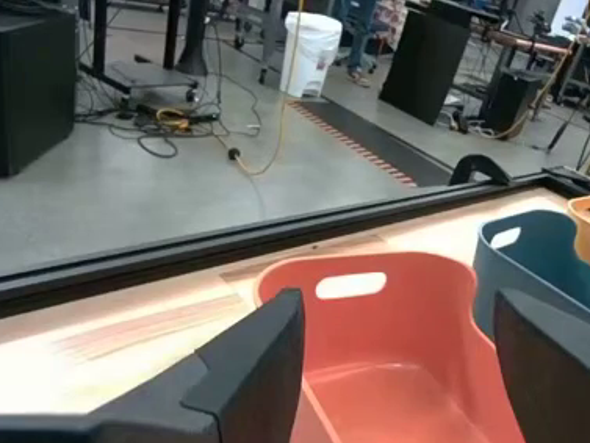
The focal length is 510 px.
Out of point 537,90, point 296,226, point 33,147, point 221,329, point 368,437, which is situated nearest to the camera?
point 368,437

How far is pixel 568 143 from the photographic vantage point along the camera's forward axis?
14.346 ft

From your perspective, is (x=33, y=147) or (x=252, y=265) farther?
(x=33, y=147)

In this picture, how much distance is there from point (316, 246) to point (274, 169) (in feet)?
8.002

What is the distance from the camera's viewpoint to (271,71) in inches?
182.49

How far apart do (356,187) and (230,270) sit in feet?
8.328

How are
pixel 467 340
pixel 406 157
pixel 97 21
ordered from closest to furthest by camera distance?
1. pixel 467 340
2. pixel 97 21
3. pixel 406 157

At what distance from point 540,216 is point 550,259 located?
0.139 feet

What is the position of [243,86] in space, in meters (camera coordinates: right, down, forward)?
(-0.403, -1.084, 4.158)

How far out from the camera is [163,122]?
10.140 feet

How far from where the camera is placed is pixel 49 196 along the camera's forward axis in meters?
2.146

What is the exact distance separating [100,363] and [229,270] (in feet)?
0.398

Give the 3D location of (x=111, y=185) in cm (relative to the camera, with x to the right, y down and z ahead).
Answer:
(-79.5, -15.8, 233.2)

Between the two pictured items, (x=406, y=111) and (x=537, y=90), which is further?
(x=406, y=111)

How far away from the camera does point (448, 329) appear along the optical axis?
30.6 centimetres

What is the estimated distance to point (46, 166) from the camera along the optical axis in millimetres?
2353

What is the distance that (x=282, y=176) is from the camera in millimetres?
2814

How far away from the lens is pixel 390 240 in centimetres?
48.1

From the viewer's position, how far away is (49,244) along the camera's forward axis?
73.35 inches

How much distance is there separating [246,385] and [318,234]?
384mm

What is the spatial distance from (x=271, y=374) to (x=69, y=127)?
112.33 inches

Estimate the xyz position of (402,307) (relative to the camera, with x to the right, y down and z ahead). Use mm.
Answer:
(68, 54, 310)

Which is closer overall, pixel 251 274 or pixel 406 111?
pixel 251 274
